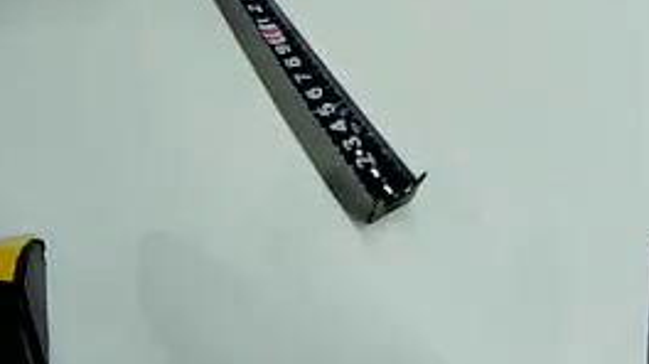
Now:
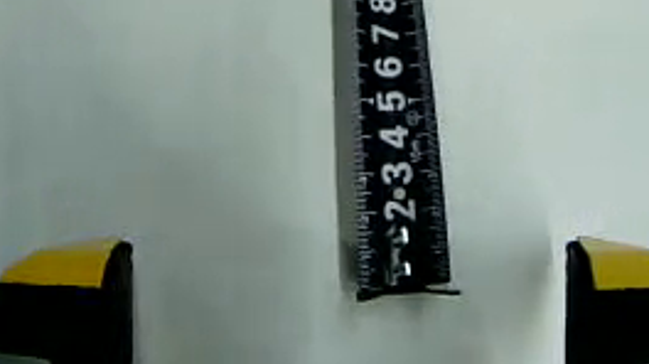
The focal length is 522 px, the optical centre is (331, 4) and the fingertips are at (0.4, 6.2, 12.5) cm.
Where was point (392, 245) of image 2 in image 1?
[371, 178]
